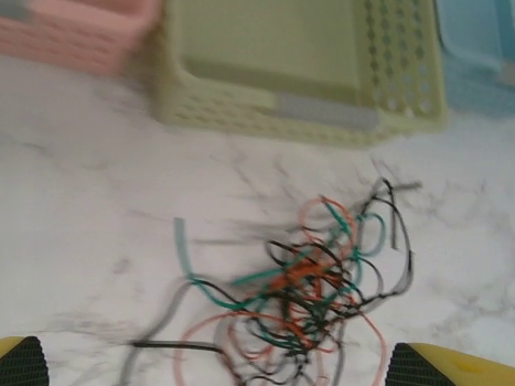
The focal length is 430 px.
Question: Imagine the robot picked up the green basket at (304, 53) and placed it at the pink basket at (81, 27). Would it have moved the object closer to the camera or farther from the camera?
Answer: closer

Question: Is the gripper located right or left of the pink basket at (81, 27) in the camera view?
Answer: right

Question: to line up with the green basket at (304, 53), should the gripper go left or right?
Answer: right

